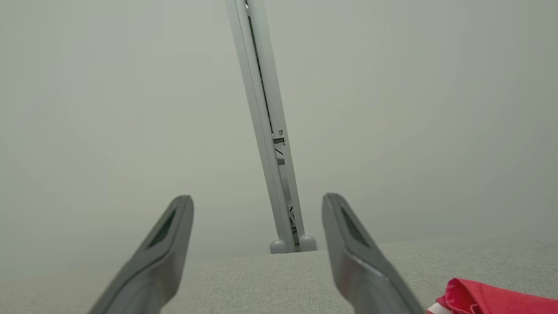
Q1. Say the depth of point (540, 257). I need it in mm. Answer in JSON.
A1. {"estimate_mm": 381}

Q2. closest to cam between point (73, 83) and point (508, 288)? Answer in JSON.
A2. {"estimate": "point (508, 288)"}

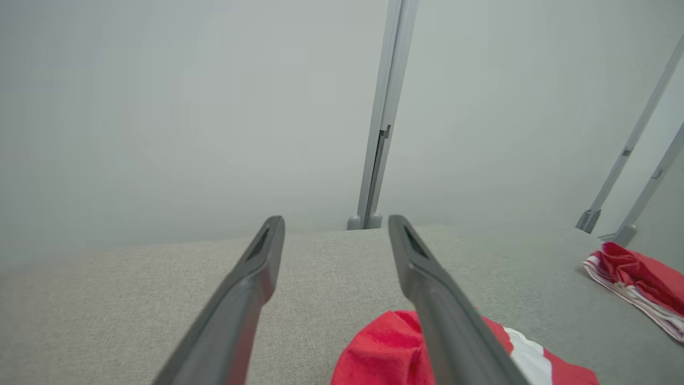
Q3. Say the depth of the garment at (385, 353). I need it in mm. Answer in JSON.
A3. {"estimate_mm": 177}

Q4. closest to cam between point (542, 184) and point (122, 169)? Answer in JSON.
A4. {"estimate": "point (122, 169)"}

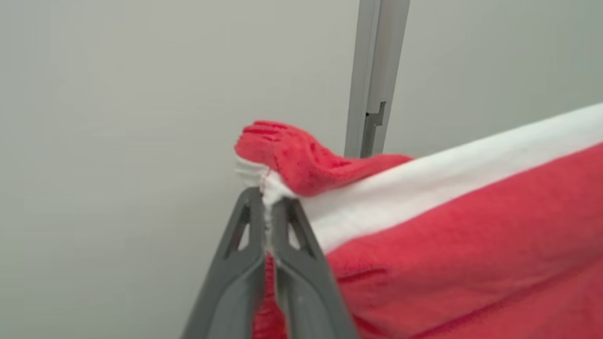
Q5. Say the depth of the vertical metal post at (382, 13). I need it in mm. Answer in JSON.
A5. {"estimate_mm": 424}

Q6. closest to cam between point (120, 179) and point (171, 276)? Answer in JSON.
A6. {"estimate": "point (120, 179)"}

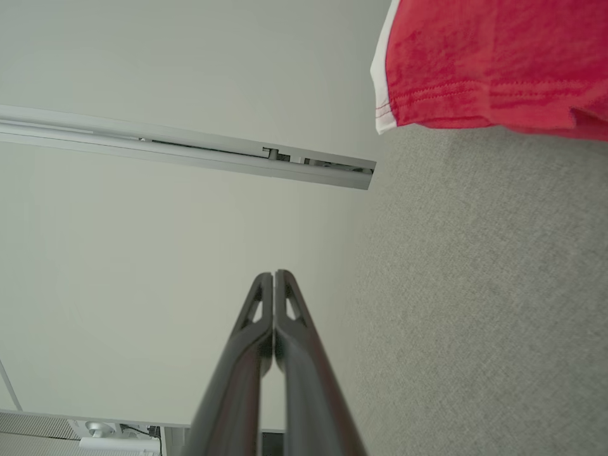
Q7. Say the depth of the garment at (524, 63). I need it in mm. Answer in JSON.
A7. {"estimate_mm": 131}

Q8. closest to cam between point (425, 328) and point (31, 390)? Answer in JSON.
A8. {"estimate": "point (425, 328)"}

